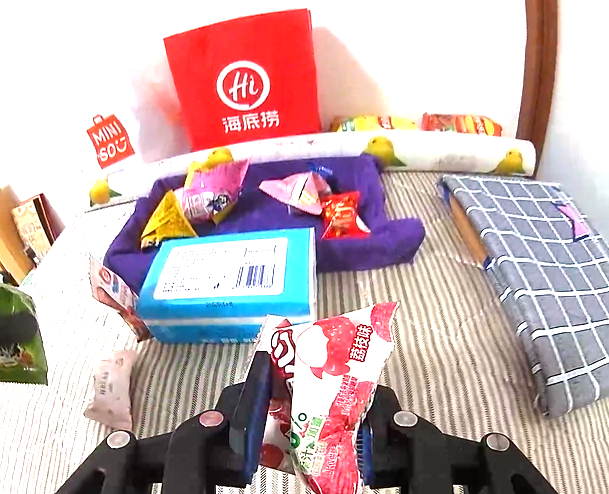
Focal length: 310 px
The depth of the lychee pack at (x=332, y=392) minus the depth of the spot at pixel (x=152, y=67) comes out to -351 millimeters.
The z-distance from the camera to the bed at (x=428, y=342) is 248 millimeters.
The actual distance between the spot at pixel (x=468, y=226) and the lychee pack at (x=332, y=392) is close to 329 millimeters.
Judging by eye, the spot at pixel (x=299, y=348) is 98 millimeters from the camera.
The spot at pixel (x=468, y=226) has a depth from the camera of 343 millimeters.
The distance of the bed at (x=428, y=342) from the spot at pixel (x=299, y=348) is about 193 millimeters.
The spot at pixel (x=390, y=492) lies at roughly 155 millimeters from the camera.
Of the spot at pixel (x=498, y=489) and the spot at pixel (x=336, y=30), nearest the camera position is the spot at pixel (x=498, y=489).
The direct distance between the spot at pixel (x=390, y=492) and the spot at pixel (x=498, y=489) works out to 163 millimeters.
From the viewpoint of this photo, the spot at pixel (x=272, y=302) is 227 millimeters away.
